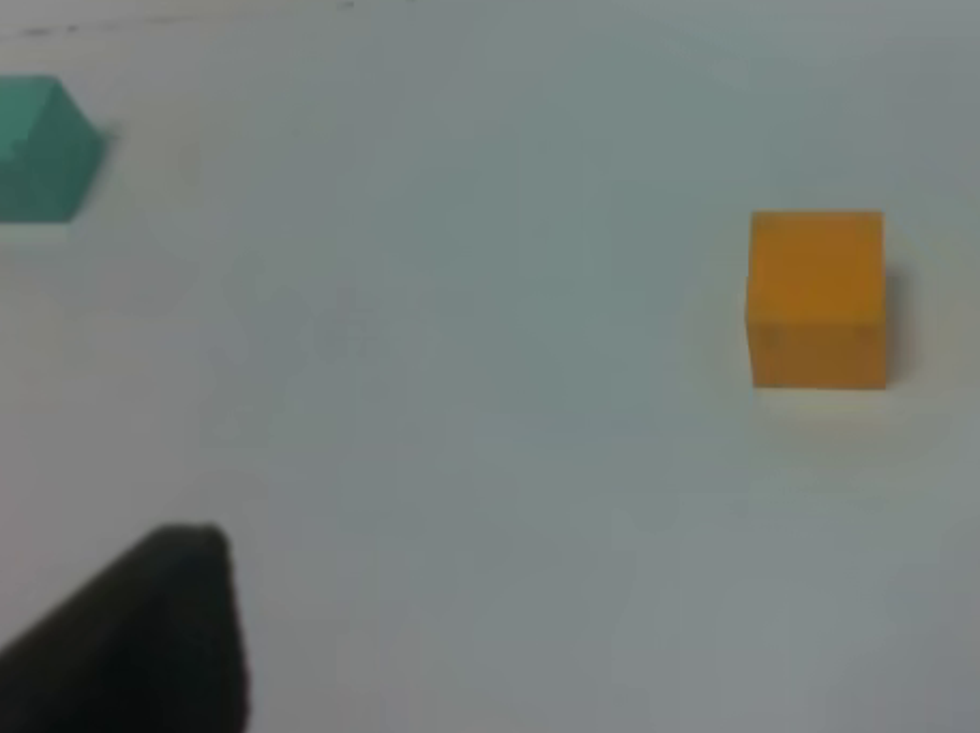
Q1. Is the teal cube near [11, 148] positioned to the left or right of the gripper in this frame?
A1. The answer is left.

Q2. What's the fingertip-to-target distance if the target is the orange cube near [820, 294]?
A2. About 264 mm from the orange cube near [820, 294].

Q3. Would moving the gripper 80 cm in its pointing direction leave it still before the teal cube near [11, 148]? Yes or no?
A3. no

